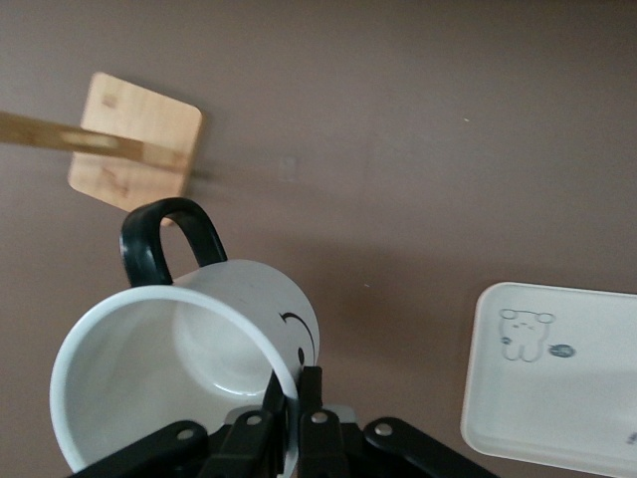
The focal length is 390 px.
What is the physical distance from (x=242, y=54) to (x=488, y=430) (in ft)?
1.809

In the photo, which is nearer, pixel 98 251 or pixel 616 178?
pixel 616 178

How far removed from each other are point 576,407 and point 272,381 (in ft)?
1.531

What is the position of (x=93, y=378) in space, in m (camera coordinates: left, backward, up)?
(0.094, -0.156, -0.055)

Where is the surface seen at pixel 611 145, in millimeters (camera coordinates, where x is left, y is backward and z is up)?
(-314, -414, 106)

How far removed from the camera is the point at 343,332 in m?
0.491

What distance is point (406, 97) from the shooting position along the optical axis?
44.4cm

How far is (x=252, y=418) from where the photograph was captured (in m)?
0.117

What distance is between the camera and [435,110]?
0.440m

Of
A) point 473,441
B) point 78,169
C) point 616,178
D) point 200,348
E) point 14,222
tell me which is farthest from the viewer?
point 14,222

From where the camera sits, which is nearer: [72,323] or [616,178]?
[616,178]

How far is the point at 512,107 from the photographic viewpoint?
426 millimetres

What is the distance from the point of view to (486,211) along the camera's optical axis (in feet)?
1.457

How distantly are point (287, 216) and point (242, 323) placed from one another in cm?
36.1

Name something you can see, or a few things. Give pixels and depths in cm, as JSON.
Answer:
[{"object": "white smiley-face mug", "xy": [189, 369], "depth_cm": 20.8}]

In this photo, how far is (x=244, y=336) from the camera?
21.0cm

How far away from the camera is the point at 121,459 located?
98mm

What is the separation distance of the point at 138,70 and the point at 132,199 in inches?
6.58
